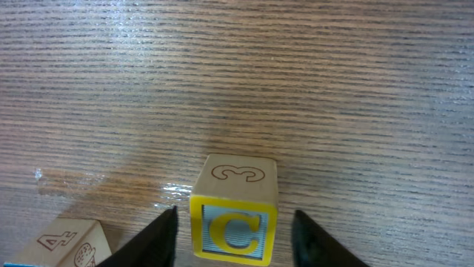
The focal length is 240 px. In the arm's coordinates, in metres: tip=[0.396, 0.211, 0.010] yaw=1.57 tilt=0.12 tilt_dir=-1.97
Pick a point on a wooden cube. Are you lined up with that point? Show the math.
Wooden cube: at (234, 193)
Where the gripper would land: (234, 221)
Error right in the picture ≈ 0.001 m
Error up in the picture ≈ 0.018 m
Picture right, in the arm's axes = (cos(yaw), sin(yaw)) = (cos(1.57), sin(1.57)) = (0.001, 1.000)
Picture up, in the arm's axes = (-sin(yaw), cos(yaw)) = (-1.000, 0.001)
Move = error right × picture right + error up × picture up = 0.001 × (0.001, 1.000) + 0.018 × (-1.000, 0.001) = (-0.018, 0.001) m
Target = tip + move = (0.396, 0.211) + (-0.018, 0.001) = (0.378, 0.212) m
Length of the move = √((-0.018)² + 0.001²) = 0.018 m
Lined up (within 0.02 m)? 0.018 < 0.02, so yes
